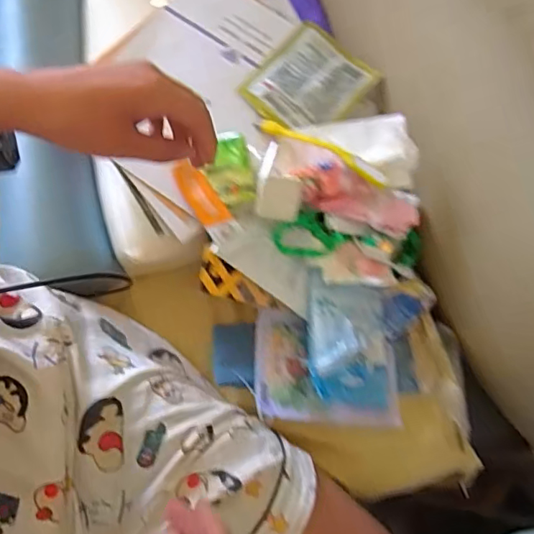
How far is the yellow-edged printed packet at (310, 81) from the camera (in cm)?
63.6
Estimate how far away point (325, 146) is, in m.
0.577
